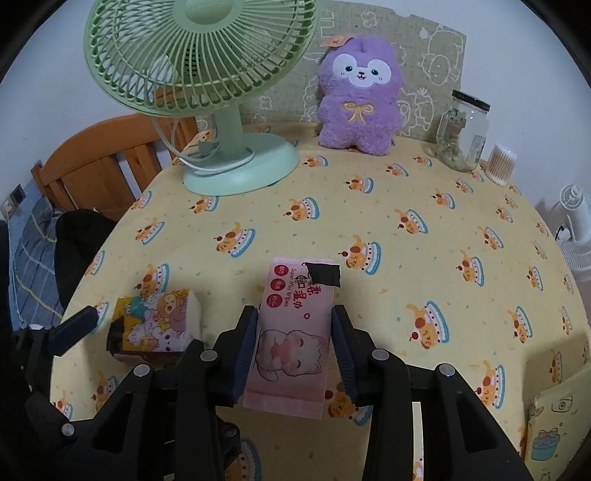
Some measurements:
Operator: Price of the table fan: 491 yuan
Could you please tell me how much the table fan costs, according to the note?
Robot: The table fan costs 491 yuan.
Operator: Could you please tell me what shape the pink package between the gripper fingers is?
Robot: The pink package is rectangular.
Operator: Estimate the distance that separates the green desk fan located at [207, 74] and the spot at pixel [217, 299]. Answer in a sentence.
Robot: The vector from the green desk fan located at [207, 74] to the spot at pixel [217, 299] has a length of 19.0 centimetres.
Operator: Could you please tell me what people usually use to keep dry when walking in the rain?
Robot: An umbrella or a raincoat.
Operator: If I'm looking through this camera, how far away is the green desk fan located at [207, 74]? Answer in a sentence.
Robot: In this image, the depth of the green desk fan located at [207, 74] is roughly 13.6 centimetres.
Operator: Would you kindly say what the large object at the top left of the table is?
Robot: It is a pale green electric fan.
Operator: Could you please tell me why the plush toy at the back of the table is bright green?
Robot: It's actually purple, not green.
